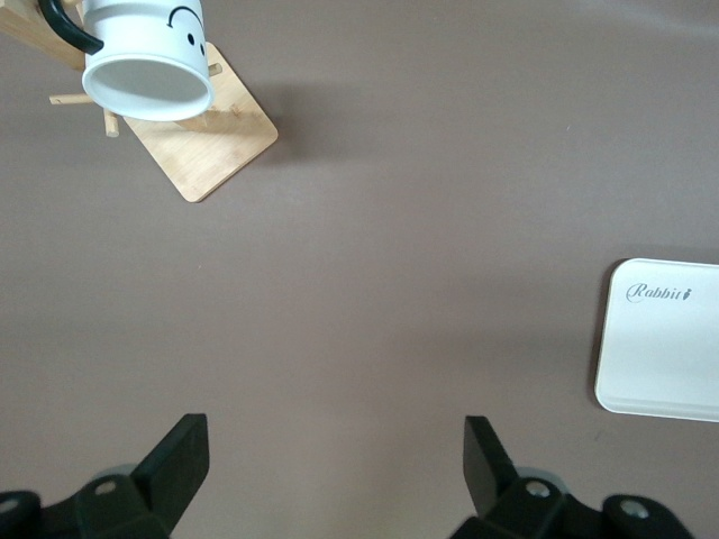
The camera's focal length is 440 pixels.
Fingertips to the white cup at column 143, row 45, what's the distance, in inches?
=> About 11.5 in from the white cup at column 143, row 45.
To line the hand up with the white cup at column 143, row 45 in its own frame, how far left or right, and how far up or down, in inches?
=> Move the gripper 5.5 in to the left and 8.1 in up.
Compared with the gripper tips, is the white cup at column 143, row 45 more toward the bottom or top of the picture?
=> The white cup at column 143, row 45 is closer to the top edge than the gripper tips.
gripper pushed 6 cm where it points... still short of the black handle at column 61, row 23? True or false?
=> true
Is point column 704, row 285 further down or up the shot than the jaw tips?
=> In the shot, point column 704, row 285 appears further up.
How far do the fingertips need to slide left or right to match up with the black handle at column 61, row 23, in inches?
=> That's 7.1 in to the left.
